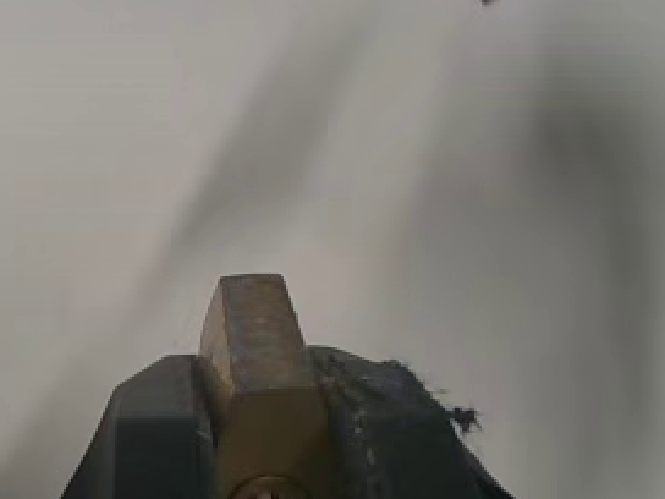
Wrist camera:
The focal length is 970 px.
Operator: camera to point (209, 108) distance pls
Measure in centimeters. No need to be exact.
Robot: Estimated at 21 cm.
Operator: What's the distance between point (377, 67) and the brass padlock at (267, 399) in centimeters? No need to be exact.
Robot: About 19 cm.
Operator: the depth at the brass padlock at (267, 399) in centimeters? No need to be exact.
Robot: 9 cm.
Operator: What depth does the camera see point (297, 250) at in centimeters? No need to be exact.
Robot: It's roughly 20 cm from the lens.
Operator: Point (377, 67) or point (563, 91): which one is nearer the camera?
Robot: Point (377, 67) is nearer the lens.
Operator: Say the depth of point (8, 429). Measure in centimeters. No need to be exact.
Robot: About 14 cm.
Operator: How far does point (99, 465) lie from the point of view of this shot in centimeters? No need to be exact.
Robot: 8 cm.
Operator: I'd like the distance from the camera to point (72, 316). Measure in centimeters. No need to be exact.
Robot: The depth is 16 cm.
